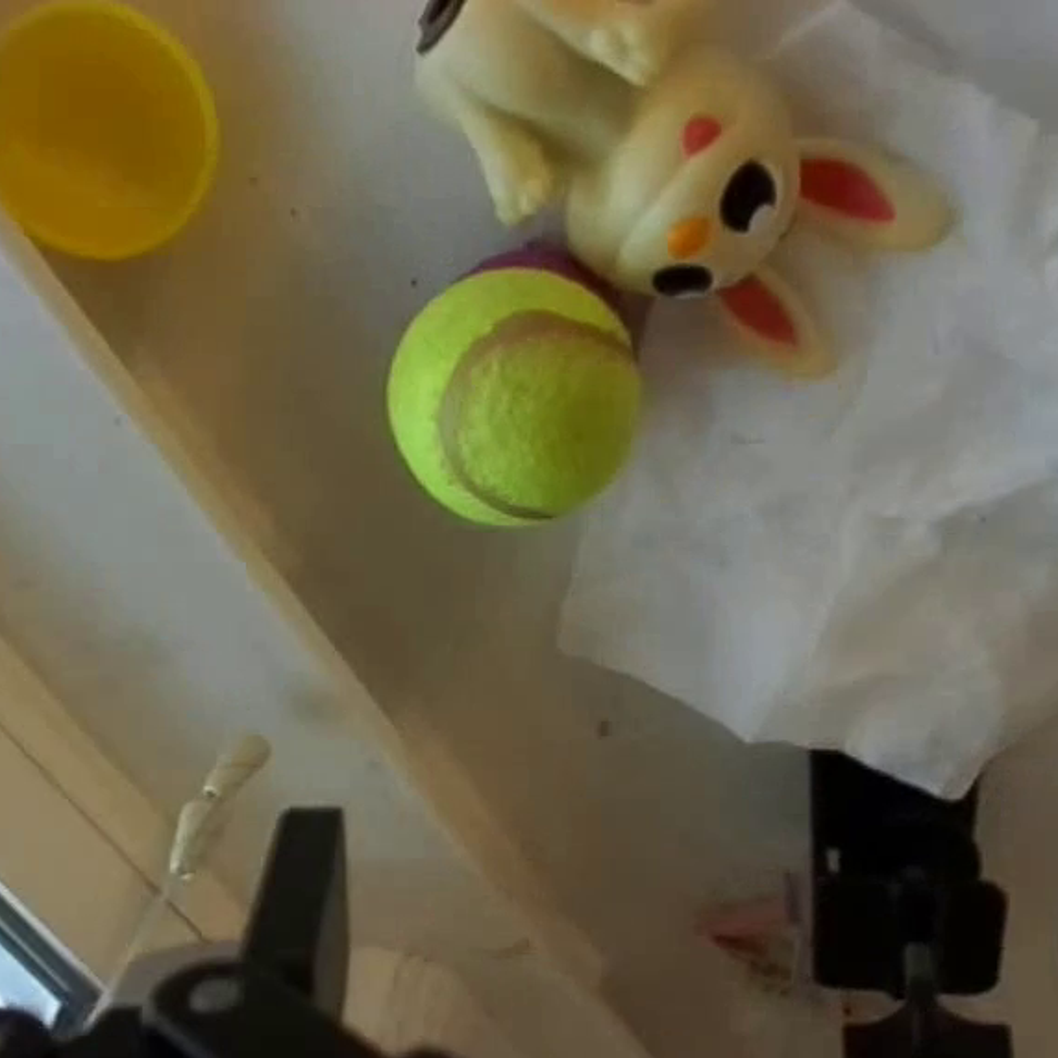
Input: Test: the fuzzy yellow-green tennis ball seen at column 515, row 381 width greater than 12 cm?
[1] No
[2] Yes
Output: 1
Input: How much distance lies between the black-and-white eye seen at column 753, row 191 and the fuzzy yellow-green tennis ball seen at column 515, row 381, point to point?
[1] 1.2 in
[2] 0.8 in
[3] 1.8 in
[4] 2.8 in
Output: 4
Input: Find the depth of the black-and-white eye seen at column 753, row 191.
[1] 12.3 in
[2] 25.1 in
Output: 1
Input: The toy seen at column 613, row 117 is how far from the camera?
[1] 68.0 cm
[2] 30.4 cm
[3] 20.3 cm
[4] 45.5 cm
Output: 2
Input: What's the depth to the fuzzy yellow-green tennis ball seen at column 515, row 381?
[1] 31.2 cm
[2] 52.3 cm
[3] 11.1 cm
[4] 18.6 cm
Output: 1
